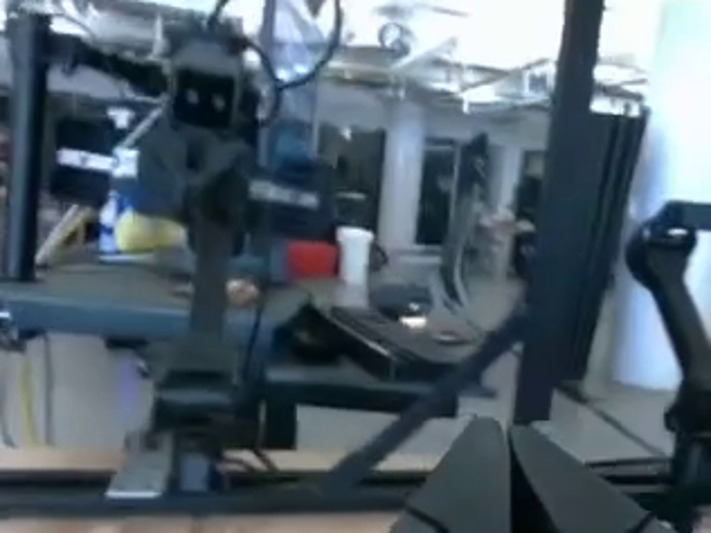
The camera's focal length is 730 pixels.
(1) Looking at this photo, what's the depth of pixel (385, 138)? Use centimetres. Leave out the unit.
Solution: 367.3
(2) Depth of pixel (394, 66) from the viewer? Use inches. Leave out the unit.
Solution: 155.6
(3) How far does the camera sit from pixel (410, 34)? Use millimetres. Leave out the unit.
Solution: 4097
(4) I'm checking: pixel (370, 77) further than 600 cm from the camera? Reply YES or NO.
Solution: NO
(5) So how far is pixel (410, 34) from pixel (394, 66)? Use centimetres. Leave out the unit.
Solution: 27.4
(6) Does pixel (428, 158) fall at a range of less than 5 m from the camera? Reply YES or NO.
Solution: YES
